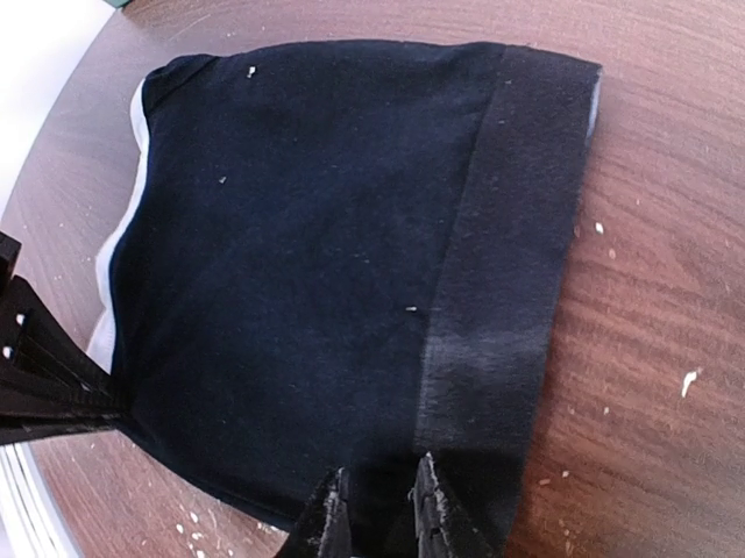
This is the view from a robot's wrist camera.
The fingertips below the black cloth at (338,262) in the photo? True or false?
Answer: True
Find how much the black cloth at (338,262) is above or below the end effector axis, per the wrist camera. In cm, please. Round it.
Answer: up 4
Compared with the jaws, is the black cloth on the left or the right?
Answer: left
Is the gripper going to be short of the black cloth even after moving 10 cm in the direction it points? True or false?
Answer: False
